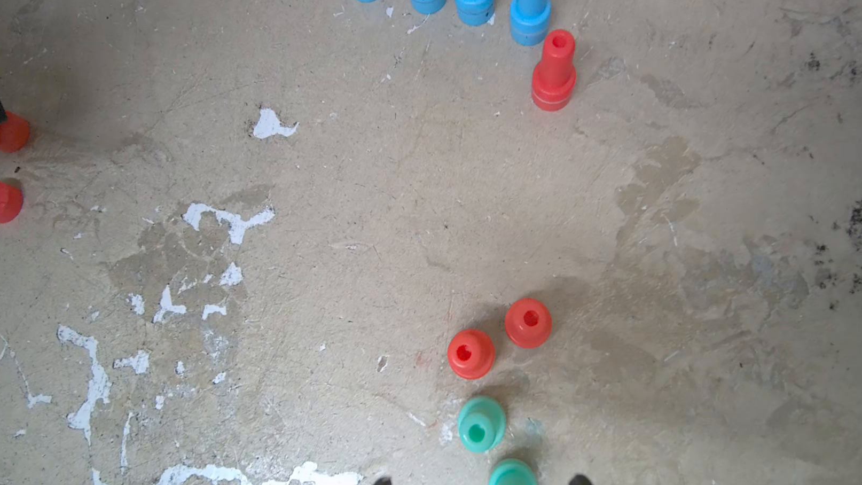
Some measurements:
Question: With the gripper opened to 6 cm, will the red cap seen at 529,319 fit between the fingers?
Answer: Yep

